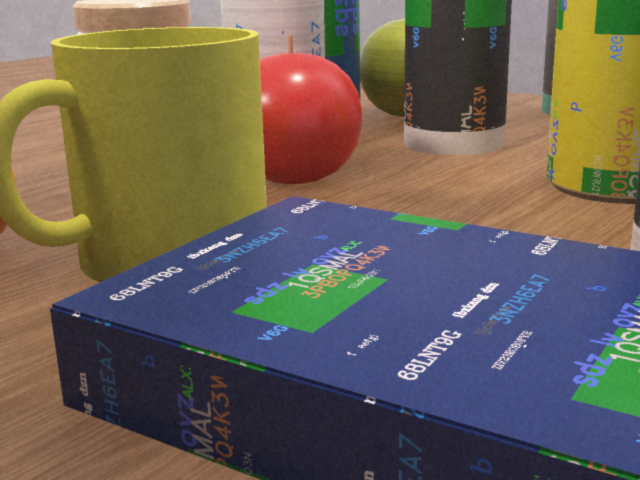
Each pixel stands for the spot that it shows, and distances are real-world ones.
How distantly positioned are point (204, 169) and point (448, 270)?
0.114 meters

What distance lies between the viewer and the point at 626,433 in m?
0.170

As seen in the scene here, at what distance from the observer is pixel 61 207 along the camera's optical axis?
0.446m

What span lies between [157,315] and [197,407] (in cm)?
2.9

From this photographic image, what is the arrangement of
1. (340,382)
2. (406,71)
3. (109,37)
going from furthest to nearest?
(406,71) > (109,37) > (340,382)

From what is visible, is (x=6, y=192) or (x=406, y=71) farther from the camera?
(x=406, y=71)

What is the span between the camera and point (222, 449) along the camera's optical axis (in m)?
0.218

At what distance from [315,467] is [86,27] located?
1.000 ft

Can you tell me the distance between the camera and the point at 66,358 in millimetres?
243

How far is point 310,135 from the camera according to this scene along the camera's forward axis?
1.440 ft

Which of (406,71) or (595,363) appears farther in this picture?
(406,71)

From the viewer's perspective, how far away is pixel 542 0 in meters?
3.269

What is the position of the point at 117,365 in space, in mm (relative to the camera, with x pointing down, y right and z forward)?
(35, -56, 231)

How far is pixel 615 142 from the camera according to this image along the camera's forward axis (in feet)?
1.361

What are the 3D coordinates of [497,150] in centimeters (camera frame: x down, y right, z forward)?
(-5.8, 11.6, 54.3)

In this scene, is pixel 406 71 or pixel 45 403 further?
pixel 406 71

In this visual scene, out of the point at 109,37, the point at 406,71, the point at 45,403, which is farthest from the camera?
the point at 406,71

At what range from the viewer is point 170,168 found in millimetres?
319

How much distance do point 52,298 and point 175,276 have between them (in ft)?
0.307

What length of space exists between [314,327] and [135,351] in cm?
4.9

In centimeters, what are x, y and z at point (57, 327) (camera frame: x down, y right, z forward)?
(2.5, -7.6, 24.1)

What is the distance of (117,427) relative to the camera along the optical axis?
0.238 m

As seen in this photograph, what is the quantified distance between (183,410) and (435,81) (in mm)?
351
